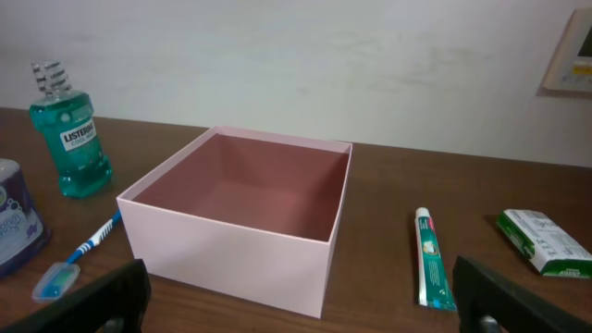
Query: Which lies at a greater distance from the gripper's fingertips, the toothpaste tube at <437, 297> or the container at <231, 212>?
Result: the container
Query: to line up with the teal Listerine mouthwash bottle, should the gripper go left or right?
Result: left
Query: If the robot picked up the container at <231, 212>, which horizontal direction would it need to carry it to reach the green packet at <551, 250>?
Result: right
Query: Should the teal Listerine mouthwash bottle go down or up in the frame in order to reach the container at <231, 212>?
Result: down
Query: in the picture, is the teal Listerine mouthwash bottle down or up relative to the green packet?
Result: up
